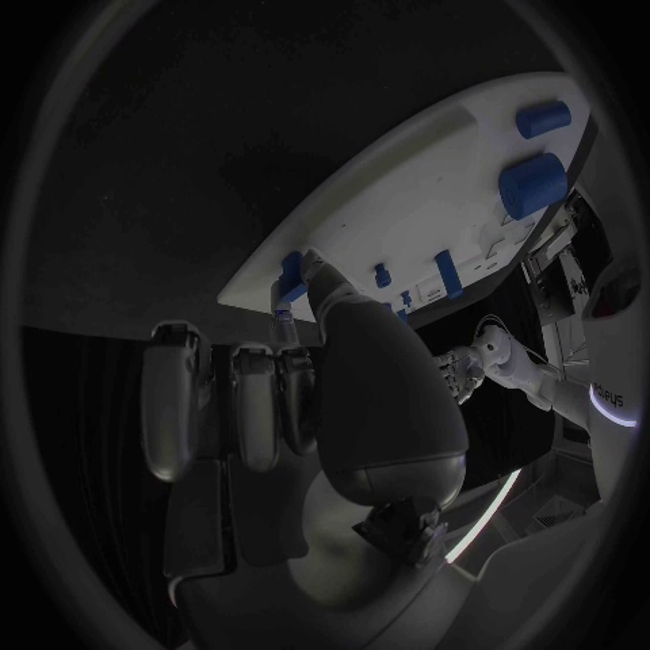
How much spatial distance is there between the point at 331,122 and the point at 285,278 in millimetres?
92

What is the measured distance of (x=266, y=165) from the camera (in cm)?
8.1

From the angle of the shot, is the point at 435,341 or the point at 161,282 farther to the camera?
the point at 435,341

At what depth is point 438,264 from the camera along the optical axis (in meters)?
0.159

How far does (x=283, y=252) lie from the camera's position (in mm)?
134

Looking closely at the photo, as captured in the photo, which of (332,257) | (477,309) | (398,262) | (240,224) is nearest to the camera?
(240,224)

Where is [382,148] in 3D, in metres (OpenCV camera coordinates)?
(0.033, -0.075, 0.076)

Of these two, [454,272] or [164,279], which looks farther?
[454,272]

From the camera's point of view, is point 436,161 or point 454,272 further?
point 454,272

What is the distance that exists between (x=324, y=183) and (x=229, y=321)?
0.627 ft

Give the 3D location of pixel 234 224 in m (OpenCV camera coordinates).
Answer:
(-0.057, -0.054, 0.107)

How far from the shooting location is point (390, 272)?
17.1 cm

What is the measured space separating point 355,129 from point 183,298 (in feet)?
0.615

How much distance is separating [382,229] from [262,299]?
0.133m

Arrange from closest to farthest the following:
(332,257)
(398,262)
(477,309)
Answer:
(332,257), (398,262), (477,309)

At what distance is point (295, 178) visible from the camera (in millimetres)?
91

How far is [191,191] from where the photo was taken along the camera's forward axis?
76mm

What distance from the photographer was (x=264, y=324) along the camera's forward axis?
10.45 inches

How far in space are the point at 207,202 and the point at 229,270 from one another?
0.202 ft

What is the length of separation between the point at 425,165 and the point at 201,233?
5.56 inches

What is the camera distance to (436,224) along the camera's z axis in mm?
116

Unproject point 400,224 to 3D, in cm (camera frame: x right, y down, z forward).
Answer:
(5.5, -5.5, 11.1)

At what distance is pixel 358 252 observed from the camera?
13.1 cm
